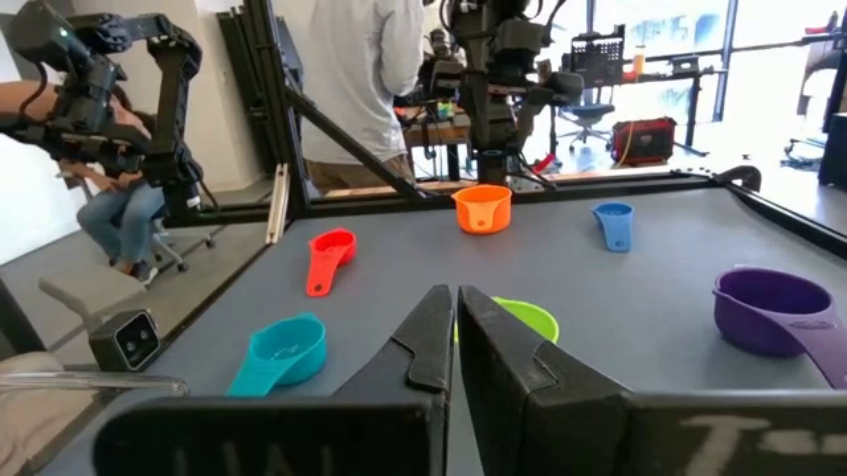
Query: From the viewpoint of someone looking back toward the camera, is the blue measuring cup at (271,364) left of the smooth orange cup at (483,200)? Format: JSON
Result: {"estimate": "no"}
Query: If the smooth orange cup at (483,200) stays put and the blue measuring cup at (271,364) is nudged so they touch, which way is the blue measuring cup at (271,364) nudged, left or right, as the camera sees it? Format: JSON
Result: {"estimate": "right"}
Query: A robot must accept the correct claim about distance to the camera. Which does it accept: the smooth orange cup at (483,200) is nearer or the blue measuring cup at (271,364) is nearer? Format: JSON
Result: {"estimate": "the blue measuring cup is nearer"}
